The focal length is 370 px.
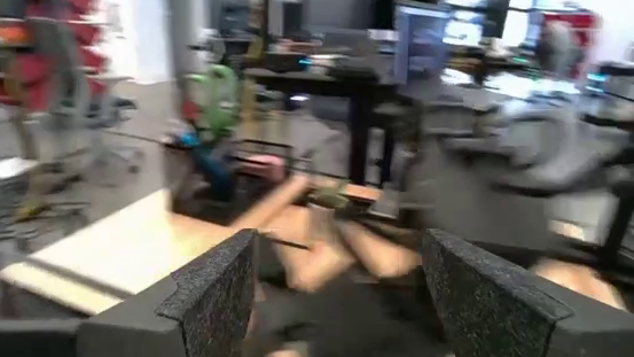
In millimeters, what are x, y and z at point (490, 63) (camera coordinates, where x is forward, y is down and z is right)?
(3321, -1020, 1538)

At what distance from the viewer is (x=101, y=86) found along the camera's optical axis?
2.737 meters

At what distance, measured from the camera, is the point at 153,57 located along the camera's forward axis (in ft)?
15.086

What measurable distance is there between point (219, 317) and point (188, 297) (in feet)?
0.040

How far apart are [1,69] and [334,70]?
2.349m

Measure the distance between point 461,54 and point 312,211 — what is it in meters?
3.155

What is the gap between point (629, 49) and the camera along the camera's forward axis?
3598 mm

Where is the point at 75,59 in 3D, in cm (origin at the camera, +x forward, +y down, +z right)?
(249.6, -81.7, -165.9)

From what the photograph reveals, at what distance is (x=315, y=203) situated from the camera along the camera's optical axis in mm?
753

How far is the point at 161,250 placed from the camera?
43.5 centimetres

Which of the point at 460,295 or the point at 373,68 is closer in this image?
the point at 460,295

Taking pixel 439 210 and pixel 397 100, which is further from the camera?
pixel 397 100

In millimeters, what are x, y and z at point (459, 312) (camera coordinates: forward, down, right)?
(88, 32, 34)

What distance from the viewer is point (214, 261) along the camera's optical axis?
0.081 metres

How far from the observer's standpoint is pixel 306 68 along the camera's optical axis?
114.7cm

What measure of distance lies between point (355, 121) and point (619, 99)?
3916 mm

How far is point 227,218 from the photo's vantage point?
0.502m

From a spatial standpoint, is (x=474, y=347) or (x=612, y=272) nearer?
(x=474, y=347)

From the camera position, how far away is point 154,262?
0.415m

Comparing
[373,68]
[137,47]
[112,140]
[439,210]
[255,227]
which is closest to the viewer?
[439,210]

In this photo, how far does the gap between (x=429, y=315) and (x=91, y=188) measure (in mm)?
2933

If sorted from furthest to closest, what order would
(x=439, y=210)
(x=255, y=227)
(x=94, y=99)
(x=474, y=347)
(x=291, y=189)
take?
(x=94, y=99), (x=291, y=189), (x=255, y=227), (x=439, y=210), (x=474, y=347)

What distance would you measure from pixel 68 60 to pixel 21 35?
301 mm
